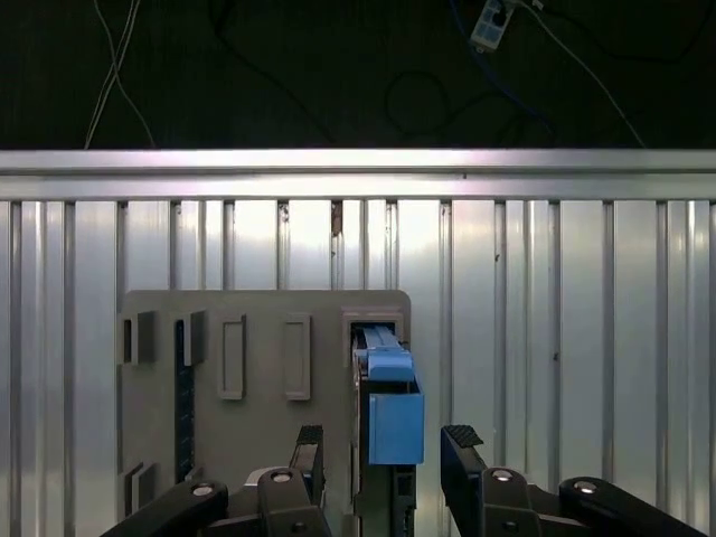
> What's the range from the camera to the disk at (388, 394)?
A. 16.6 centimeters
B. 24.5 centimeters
A
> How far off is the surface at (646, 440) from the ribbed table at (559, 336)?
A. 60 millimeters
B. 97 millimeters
B
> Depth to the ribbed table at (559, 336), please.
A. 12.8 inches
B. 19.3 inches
A
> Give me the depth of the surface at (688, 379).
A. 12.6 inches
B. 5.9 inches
A
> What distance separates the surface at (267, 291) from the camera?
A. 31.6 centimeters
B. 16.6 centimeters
A
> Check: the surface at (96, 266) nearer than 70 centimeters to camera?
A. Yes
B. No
A
